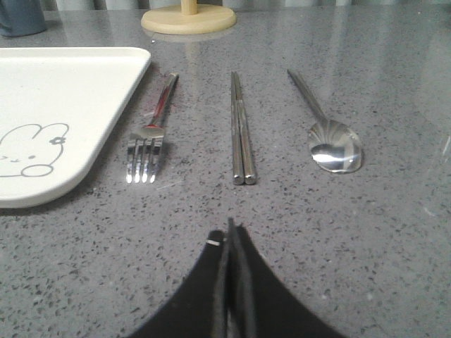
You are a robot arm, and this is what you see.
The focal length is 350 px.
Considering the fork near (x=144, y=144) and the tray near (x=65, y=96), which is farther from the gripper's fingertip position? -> the tray
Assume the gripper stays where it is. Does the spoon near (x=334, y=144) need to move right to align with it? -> no
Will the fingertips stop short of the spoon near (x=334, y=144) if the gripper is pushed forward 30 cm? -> no
